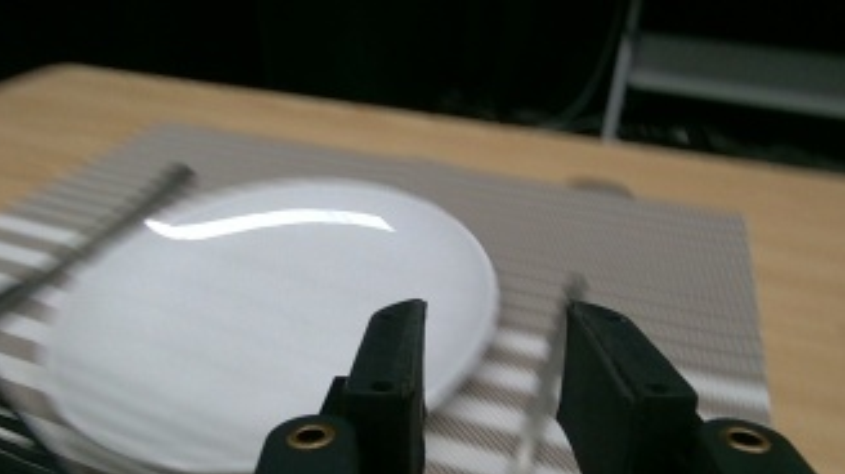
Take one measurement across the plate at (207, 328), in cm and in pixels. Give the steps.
Real size ~ 19.7 cm
Edges: (52, 396), (479, 244)
Size in pixels = sqrt((479 - 52)**2 + (396 - 244)**2) = 453 px
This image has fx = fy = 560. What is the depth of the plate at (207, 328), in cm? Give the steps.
Distance = focal length * real size / size in pixels = 560 * 19.7 / 453 = 24.4 cm
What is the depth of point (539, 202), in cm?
36.0
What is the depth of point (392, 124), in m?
0.450
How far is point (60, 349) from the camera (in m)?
0.235
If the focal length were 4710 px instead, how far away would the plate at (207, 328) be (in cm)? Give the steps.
Distance = focal length * real size / size in pixels = 4710 * 19.7 / 453 = 204.8 cm
